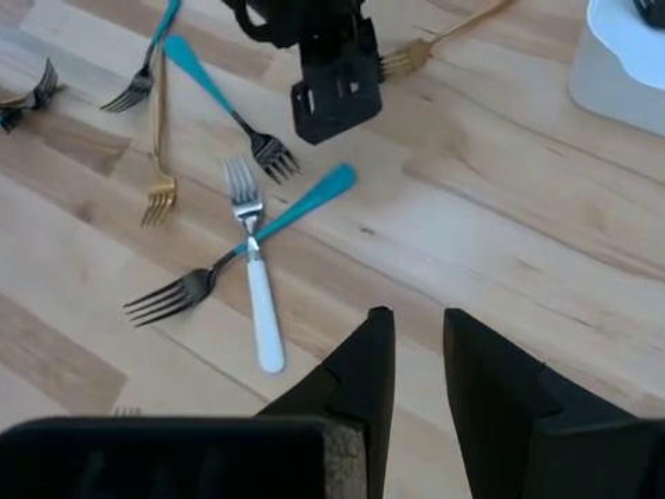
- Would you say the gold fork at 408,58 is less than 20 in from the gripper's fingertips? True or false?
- true
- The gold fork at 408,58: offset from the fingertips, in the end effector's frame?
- 0.5 in to the right / 2.9 in up / 12.2 in forward
